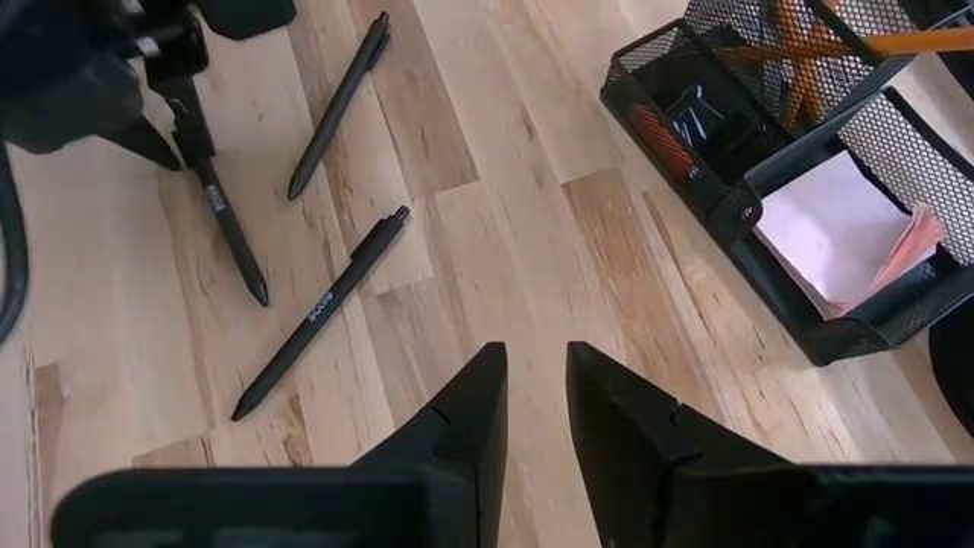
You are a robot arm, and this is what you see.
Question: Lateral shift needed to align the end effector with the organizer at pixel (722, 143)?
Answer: right 0.118 meters

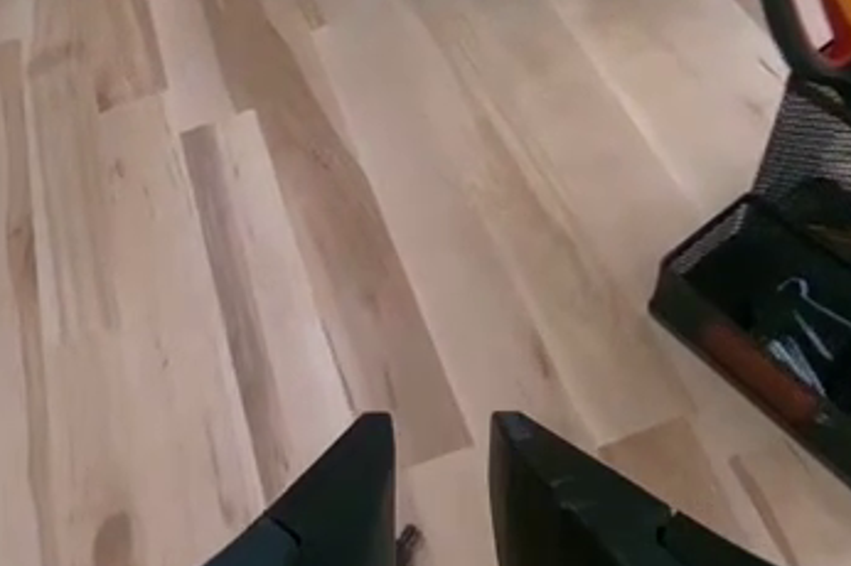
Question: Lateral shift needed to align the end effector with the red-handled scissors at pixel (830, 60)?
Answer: right 0.138 meters

